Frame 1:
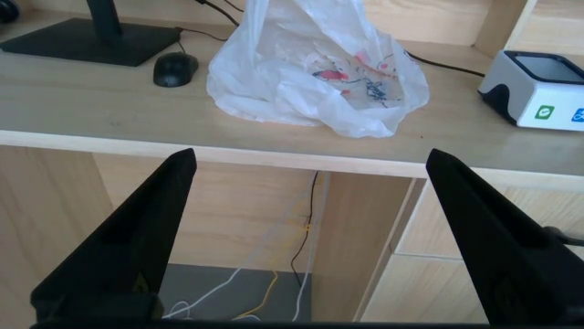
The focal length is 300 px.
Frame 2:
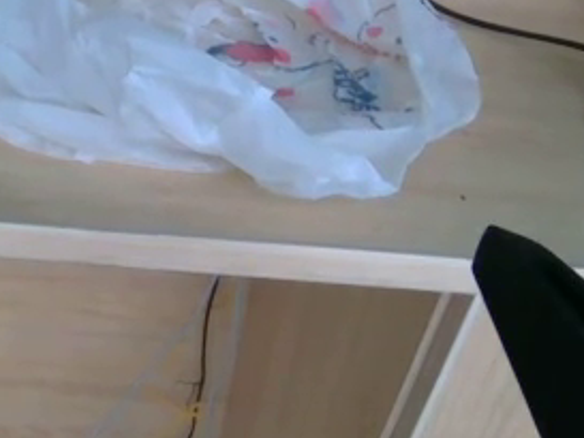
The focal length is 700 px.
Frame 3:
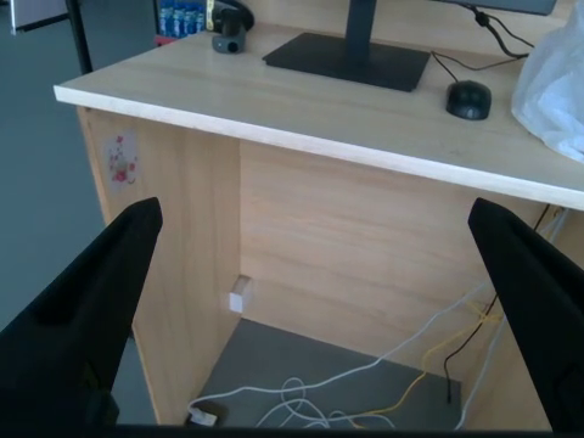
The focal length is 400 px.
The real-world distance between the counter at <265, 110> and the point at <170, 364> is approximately 0.70 m.
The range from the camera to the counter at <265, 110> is 0.44 m.
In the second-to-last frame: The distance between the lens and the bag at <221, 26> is 0.51 m.
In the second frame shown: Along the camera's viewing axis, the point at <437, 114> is 0.39 m out.
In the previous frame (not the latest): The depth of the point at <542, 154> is 0.43 m.
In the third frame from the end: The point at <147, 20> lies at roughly 0.66 m from the camera.
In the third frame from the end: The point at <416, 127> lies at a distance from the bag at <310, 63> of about 0.22 m.
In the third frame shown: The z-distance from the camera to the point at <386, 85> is 0.54 m.
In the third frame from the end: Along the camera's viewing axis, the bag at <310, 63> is 0.50 m out.
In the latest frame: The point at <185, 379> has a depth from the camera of 1.01 m.
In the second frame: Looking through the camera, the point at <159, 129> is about 0.30 m away.
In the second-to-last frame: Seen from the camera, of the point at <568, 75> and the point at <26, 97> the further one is the point at <568, 75>.
